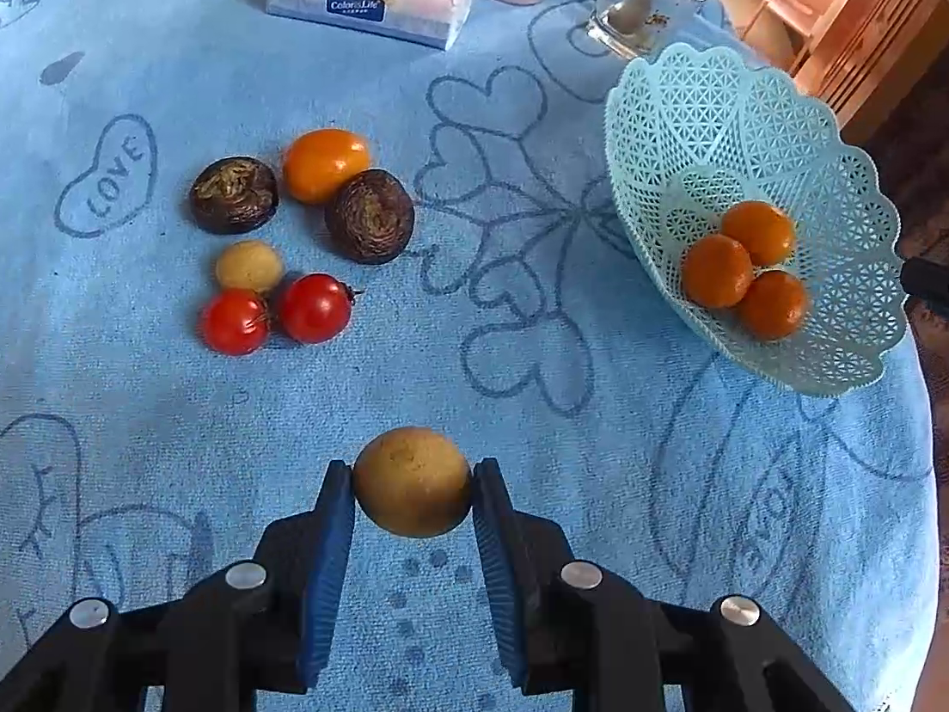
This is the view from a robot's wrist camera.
If I'm looking into the lens and want the small tan fruit @ (x=247, y=265) moved next to the tan round fruit @ (x=413, y=479), do I move it to my left or right? Left
If you covered the half of the photo that doesn't show the small tan fruit @ (x=247, y=265), which half would stay visible, left or right? Left
